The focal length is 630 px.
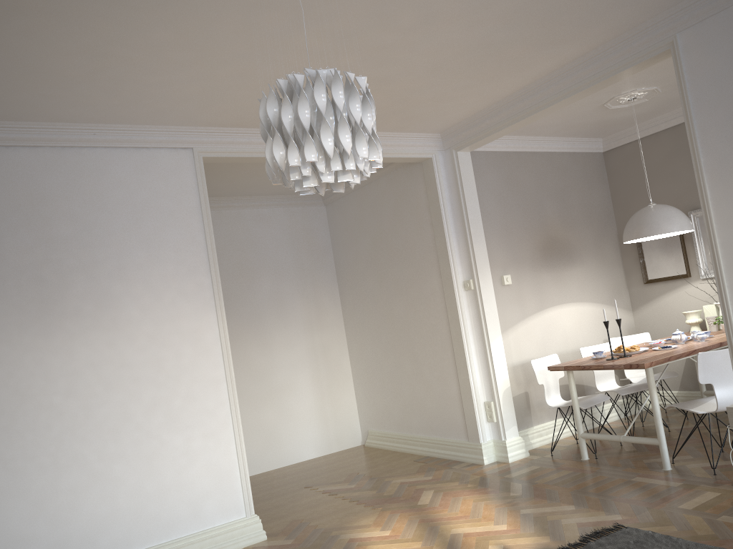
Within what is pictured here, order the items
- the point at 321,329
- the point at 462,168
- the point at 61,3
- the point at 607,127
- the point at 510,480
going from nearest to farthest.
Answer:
the point at 61,3
the point at 510,480
the point at 462,168
the point at 607,127
the point at 321,329

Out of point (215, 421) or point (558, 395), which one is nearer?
point (215, 421)

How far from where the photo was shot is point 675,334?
5.04 meters

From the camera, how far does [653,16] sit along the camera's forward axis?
3.65 meters

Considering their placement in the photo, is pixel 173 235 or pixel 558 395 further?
pixel 558 395

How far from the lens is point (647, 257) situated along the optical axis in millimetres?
6303

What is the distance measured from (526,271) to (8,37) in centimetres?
439

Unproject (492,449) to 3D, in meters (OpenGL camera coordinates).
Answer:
(1.05, -1.38, -5.28)

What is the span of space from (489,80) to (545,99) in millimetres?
497

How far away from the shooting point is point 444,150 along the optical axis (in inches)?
216

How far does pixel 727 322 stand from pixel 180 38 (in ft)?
10.8

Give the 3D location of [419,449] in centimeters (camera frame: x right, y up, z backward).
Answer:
(50, -155, -598)

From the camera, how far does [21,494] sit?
140 inches

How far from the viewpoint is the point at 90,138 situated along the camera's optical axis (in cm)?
395

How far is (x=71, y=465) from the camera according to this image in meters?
3.69

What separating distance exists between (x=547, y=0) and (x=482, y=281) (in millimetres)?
2519

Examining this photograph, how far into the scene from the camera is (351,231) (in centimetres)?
667

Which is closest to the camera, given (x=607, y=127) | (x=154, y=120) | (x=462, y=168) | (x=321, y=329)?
(x=154, y=120)

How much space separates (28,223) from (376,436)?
4.07 metres

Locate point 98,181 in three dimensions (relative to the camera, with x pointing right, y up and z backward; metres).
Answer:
(-1.68, 0.64, -3.98)

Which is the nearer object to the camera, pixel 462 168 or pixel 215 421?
pixel 215 421

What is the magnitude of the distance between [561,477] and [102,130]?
12.7ft

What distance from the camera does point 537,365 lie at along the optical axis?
530 cm
